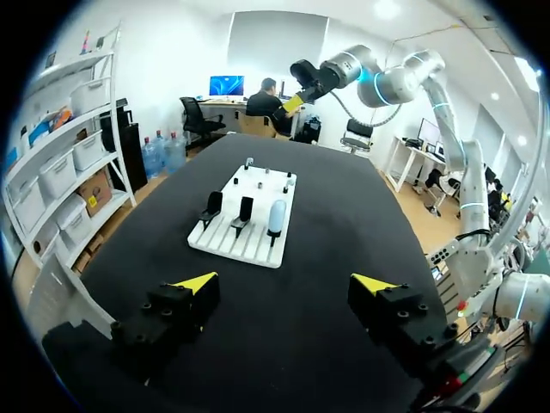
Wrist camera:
point <213, 89> camera range (cm) ... 220
further back: point <272, 67> or the case at <277, 214> ... point <272, 67>
estimated depth of point <210, 69> (cm) ... 217
